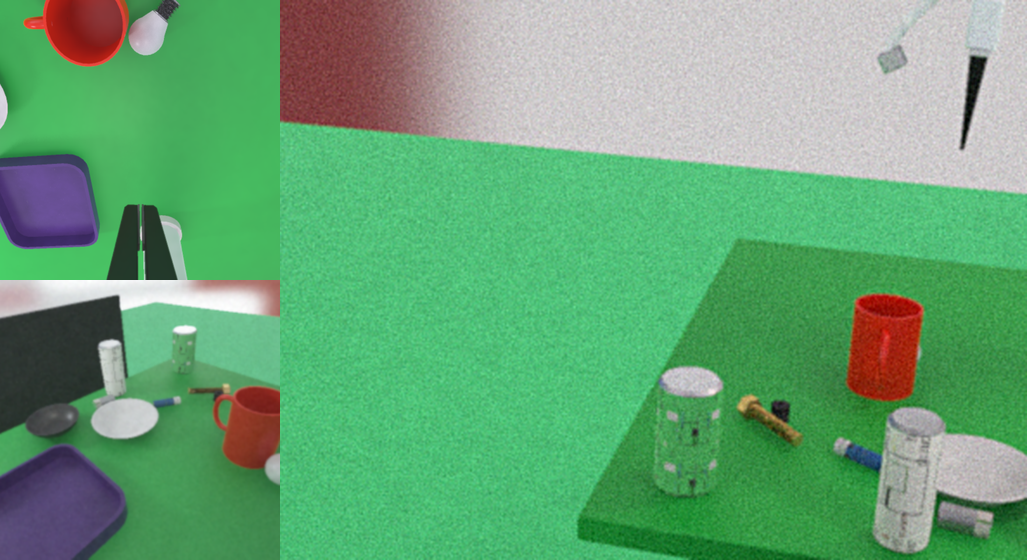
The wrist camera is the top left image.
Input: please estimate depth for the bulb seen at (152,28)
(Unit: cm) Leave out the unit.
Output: 32.1
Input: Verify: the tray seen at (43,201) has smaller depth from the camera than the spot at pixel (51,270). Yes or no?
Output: yes
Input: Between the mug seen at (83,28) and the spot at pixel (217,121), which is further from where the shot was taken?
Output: spot at pixel (217,121)
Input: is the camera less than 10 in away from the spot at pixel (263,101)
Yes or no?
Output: no
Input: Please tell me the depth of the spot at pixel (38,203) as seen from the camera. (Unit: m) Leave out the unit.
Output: 0.521
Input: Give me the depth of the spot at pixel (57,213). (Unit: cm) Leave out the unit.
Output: 53.5
